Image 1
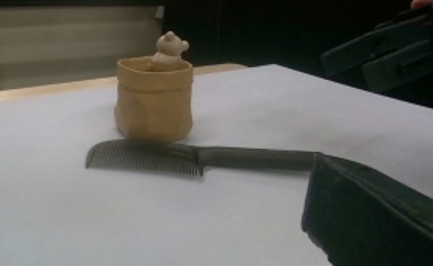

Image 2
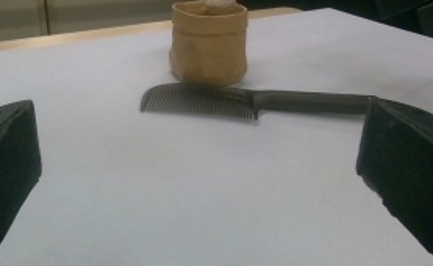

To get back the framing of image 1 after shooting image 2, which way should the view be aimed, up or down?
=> up
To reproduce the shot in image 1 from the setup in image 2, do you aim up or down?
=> up
